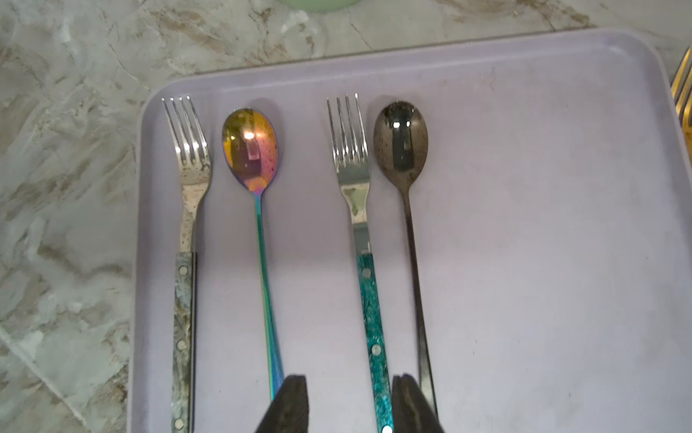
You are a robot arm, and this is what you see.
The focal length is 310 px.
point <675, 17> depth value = 23 cm.
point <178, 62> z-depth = 26 cm.
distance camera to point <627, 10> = 23 cm.
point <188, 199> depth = 23 cm.
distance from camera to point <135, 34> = 26 cm.
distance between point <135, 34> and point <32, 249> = 18 cm.
